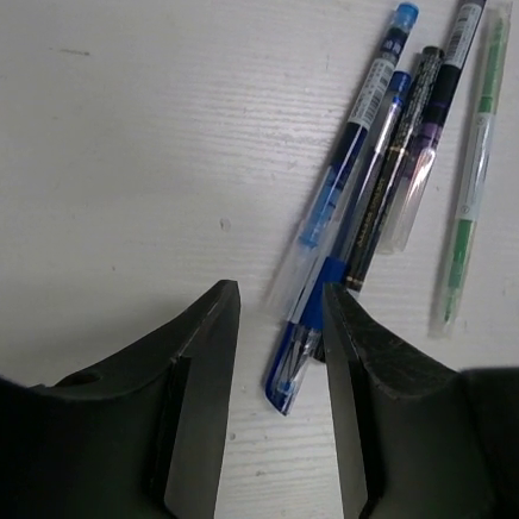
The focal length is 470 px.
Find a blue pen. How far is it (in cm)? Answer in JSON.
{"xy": [300, 343], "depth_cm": 18.7}
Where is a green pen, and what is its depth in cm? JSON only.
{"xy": [499, 16], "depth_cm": 21.2}
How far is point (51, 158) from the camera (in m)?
0.17
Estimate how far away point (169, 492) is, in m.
0.07
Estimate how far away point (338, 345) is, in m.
0.10
